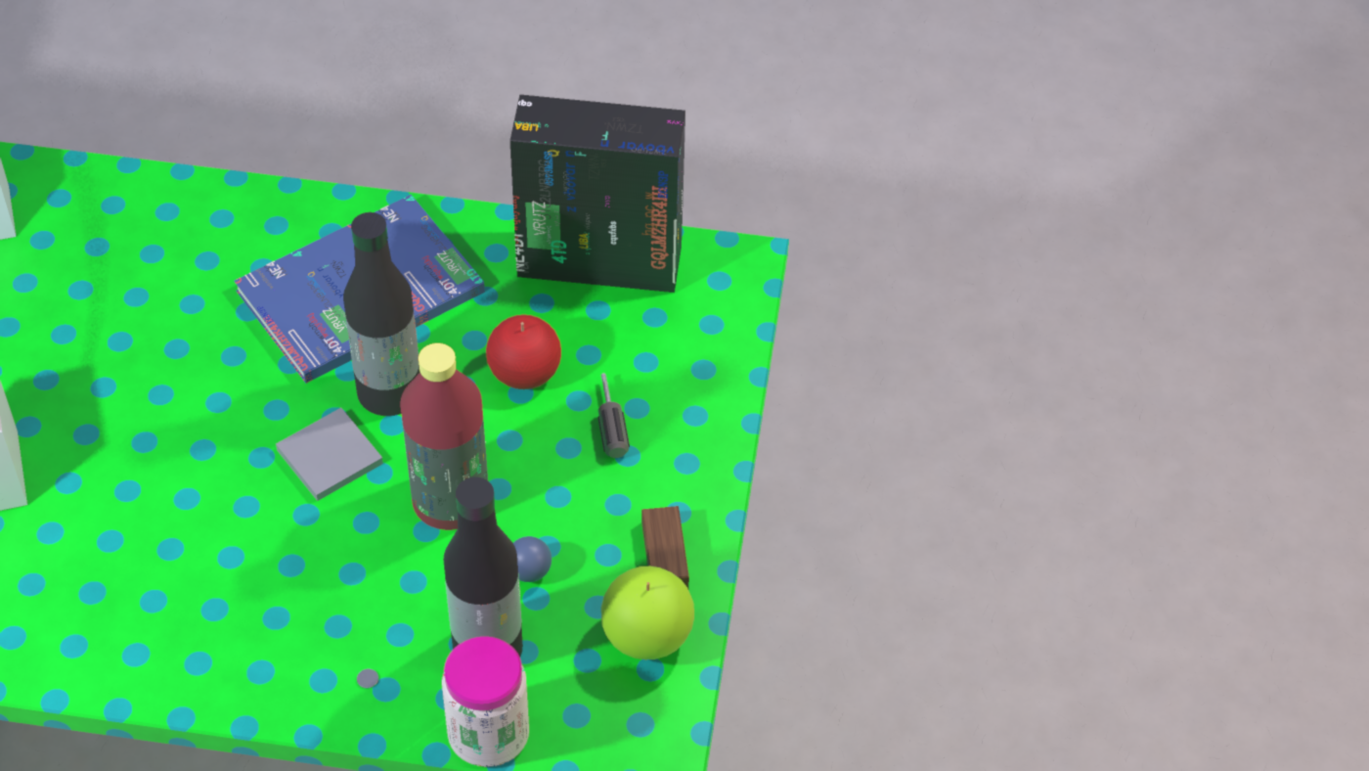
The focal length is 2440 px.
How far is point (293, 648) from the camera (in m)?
2.081
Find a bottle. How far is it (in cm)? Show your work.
Pixel: (379, 320)
Edge pixels: (346, 318), (413, 309)
Span in the image = √((413 − 346)² + (318 − 309)²) = 68 px
Physical span ≈ 5.8 cm
Distance = focal length × physical span ÷ span in the image = 2440 × 5.8 ÷ 68 = 208.1 cm
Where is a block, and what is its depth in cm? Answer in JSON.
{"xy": [665, 541], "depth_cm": 212.7}
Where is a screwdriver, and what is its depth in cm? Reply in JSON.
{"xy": [612, 426], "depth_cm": 220.1}
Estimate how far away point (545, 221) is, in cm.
226.3
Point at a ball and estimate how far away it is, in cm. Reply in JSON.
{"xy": [532, 559], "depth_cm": 209.7}
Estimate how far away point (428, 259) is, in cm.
232.4
